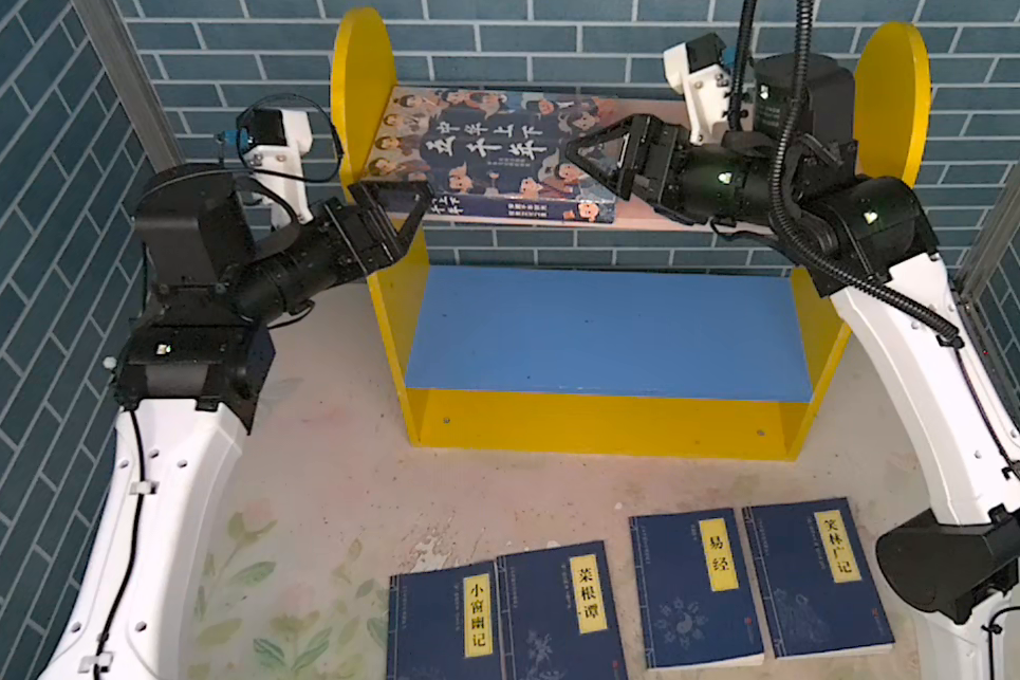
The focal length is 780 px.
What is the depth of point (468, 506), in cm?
99.3
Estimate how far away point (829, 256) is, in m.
0.531
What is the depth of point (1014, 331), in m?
1.181
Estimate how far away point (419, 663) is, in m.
0.855
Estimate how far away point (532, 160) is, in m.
0.741
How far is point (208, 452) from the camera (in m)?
0.477
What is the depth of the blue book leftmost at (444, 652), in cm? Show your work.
Edges: (384, 655), (504, 650)
Actual size ≈ 13.4 cm
Size in pixels = sqrt((504 - 384)^2 + (655 - 650)^2) = 120 px
Depth = focal length * actual size / size in pixels = 780 * 13.4 / 120 = 87.1 cm
